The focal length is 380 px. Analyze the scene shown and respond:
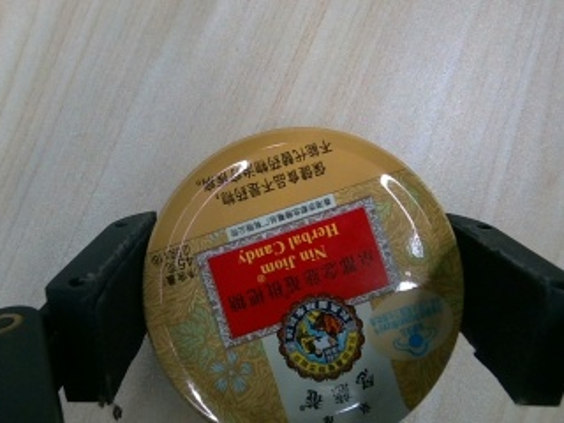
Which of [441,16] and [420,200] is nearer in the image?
[420,200]

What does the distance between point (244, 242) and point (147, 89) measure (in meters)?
0.057

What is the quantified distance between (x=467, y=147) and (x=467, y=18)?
39mm

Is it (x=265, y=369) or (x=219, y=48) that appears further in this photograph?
(x=219, y=48)

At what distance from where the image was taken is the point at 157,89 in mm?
108

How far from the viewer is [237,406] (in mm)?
81

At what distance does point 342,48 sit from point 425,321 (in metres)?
0.079

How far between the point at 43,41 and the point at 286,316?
0.102 meters

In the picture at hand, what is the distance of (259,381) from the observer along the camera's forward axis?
3.21 inches

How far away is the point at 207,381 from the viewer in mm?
81

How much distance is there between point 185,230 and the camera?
78mm

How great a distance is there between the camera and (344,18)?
0.114 metres

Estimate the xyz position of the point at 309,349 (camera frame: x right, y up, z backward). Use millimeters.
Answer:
(6, -30, -83)

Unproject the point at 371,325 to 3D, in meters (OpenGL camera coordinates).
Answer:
(0.019, -0.025, -0.085)

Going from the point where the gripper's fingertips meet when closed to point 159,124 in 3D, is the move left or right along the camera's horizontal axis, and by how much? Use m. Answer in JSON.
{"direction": "left", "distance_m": 0.039}

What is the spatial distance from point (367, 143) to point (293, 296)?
36 mm

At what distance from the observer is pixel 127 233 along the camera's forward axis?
7.9cm

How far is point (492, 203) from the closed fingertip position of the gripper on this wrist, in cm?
5.8

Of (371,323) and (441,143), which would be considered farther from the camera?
(441,143)

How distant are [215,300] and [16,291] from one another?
2.42 inches

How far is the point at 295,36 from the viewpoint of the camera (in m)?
0.112

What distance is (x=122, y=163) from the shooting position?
4.16 inches

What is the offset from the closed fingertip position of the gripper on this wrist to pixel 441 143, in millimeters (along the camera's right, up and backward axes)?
(43, 27, 0)

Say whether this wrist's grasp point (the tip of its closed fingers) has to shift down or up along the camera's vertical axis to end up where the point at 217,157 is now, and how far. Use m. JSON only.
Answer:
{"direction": "up", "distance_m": 0.019}

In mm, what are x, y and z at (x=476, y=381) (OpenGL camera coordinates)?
(55, -48, -111)
